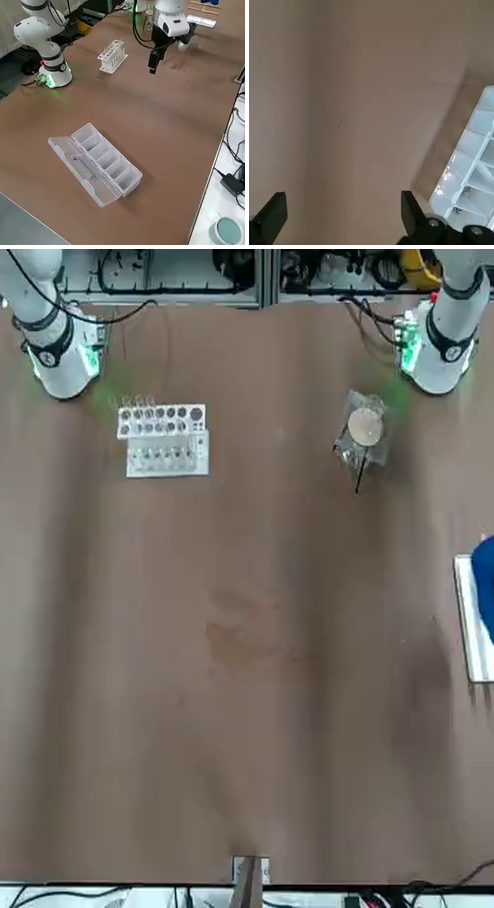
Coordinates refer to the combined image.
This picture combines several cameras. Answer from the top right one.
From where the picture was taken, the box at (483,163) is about 455 millimeters away.
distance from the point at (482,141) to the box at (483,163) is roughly 56 millimeters
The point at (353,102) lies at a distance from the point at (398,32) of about 195 millimeters.
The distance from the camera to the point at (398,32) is 469 millimeters.
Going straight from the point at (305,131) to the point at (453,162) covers 384 millimeters.
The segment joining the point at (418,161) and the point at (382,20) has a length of 359 millimeters.
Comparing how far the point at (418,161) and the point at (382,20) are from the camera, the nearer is the point at (382,20).
